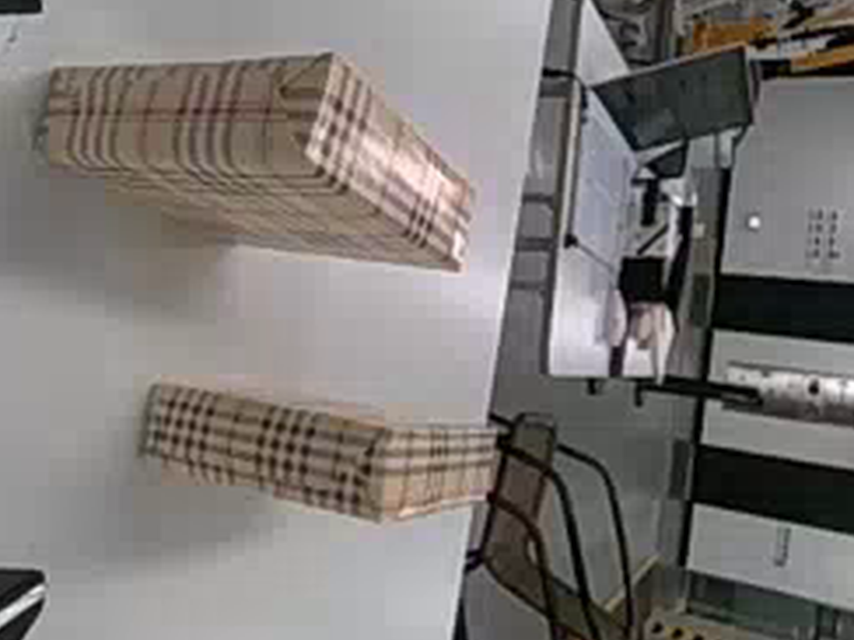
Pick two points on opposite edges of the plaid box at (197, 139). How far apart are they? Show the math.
True size ≈ 12.9 cm
Opposite edges: (45, 120), (458, 172)
Size in the image = sqrt((458 - 45)^2 + (172 - 120)^2) = 416 px
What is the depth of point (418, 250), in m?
0.25
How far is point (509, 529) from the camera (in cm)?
184.7
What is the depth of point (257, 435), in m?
0.26
